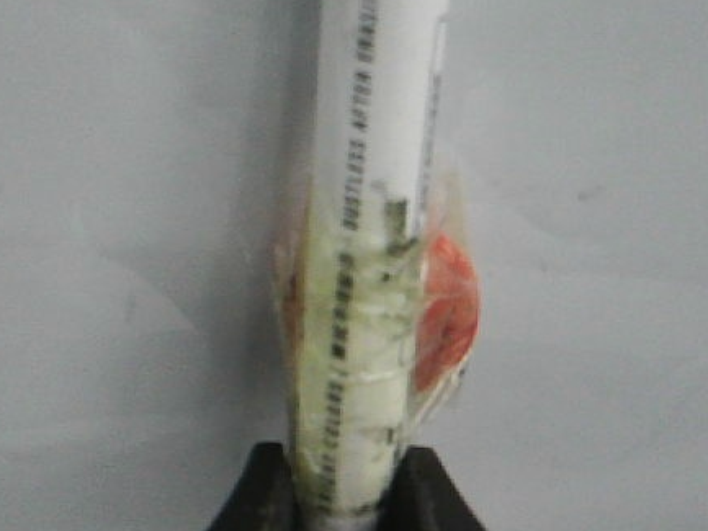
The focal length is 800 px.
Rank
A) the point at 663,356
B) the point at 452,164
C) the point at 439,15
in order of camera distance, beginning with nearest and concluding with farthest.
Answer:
the point at 439,15 → the point at 452,164 → the point at 663,356

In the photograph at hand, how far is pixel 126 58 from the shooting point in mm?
96

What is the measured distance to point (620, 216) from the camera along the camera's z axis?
12.2 centimetres

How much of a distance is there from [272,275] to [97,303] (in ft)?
0.081

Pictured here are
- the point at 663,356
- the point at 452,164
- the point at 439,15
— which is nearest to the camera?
the point at 439,15

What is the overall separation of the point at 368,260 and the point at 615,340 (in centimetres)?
6.7

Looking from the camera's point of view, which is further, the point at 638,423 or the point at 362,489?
the point at 638,423

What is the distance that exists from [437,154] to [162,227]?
38mm

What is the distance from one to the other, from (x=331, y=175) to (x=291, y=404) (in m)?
0.030

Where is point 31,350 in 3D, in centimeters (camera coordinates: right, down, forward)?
(-4.6, 1.2, 11.4)

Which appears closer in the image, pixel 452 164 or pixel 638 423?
pixel 452 164

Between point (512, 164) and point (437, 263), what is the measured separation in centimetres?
1.8

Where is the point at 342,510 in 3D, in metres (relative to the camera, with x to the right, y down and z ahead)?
(-0.001, 0.029, 0.095)

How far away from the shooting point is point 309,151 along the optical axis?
0.347 ft

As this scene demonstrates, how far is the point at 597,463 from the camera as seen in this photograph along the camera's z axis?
15.4 cm

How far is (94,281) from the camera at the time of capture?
11.0 centimetres

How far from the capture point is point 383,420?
0.093m

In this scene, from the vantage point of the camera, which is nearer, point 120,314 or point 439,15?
point 439,15

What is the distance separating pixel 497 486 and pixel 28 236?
0.094 m

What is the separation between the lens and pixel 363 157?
83mm

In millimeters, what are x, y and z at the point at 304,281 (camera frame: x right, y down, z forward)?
(-6, 2, 91)

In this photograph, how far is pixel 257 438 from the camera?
0.426ft

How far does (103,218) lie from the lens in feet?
0.344
